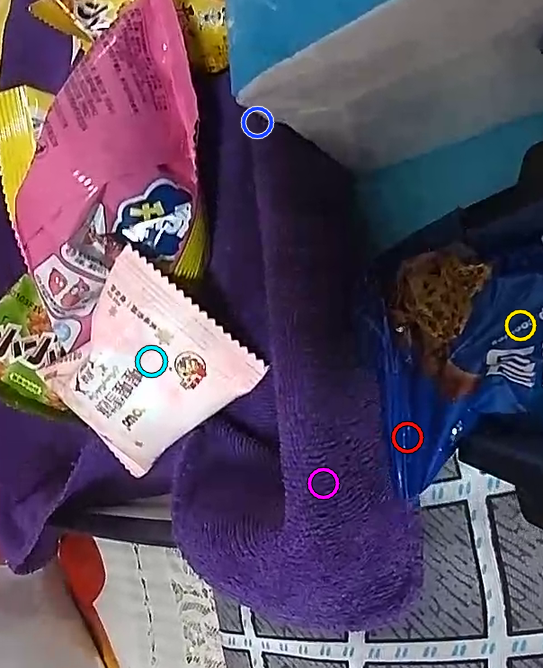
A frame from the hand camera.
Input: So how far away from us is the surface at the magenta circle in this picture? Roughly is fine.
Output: 4 inches.
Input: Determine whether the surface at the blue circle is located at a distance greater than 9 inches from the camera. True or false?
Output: False.
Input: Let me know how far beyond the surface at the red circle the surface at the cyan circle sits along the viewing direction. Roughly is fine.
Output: 2 inches.
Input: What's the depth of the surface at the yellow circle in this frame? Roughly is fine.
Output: 4 inches.
